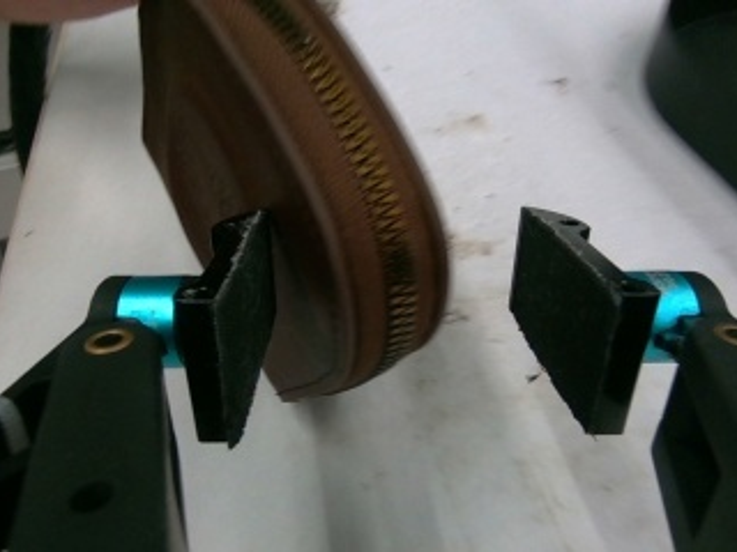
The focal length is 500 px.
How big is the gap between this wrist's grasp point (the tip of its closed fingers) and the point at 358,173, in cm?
3.5

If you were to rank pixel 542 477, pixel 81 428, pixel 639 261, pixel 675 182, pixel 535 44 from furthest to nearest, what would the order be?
pixel 535 44
pixel 675 182
pixel 639 261
pixel 542 477
pixel 81 428

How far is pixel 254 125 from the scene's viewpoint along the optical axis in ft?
0.285

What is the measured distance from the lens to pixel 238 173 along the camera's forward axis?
9.9 cm

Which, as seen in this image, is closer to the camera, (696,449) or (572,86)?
(696,449)

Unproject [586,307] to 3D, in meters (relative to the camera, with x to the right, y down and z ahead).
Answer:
(0.035, 0.005, 0.082)

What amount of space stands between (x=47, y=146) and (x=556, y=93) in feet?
0.828

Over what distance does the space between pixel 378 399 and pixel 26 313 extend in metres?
0.137

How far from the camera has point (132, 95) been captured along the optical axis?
26.9 cm

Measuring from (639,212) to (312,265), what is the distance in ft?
0.495

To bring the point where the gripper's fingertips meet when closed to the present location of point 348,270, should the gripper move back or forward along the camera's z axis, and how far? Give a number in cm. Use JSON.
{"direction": "back", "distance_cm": 2.7}

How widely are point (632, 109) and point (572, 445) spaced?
0.530 feet

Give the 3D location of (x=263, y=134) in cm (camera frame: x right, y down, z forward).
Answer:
(-1.8, -2.4, 8.5)

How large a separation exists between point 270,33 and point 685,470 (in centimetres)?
9.3

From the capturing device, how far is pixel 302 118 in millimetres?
84

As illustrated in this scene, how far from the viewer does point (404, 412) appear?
0.149m

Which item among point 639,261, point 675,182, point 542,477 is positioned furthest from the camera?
point 675,182

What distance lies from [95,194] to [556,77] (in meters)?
0.224

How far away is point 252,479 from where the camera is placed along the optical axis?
0.460ft

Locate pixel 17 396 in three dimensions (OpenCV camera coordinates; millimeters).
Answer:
(-49, 17, 68)

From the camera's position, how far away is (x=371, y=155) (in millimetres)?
88

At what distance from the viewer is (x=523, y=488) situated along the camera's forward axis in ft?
0.439

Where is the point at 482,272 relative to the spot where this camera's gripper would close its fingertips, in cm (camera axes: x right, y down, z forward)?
(3.4, -0.8, 6.5)

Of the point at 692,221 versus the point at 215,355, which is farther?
the point at 692,221

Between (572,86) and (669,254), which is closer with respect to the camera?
(669,254)

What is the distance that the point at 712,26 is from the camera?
255 mm

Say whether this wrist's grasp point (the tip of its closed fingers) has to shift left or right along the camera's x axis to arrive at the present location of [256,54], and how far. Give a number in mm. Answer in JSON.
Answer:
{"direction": "left", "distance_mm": 24}
